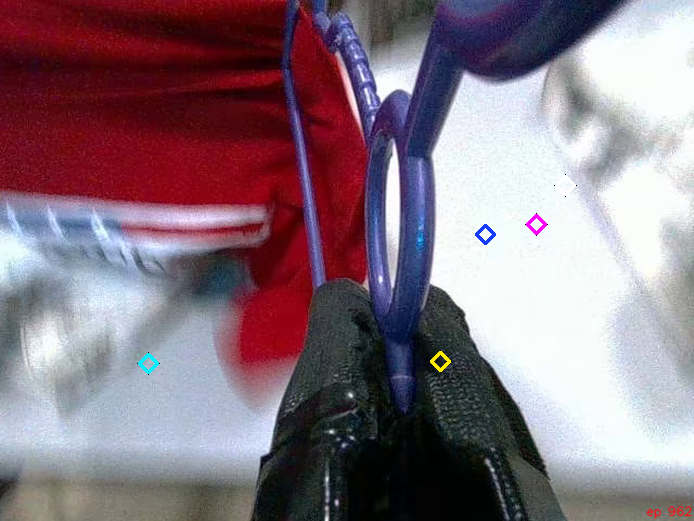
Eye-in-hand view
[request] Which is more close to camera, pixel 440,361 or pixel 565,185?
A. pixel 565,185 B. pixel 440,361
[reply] B
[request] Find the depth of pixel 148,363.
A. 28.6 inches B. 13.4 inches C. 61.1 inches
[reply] B
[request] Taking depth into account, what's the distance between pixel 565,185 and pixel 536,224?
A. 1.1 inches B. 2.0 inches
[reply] B
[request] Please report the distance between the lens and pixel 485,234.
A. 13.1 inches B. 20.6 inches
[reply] A
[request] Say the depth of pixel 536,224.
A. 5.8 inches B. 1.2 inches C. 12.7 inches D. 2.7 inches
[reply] C
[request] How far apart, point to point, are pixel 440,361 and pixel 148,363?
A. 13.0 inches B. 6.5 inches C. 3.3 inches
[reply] A
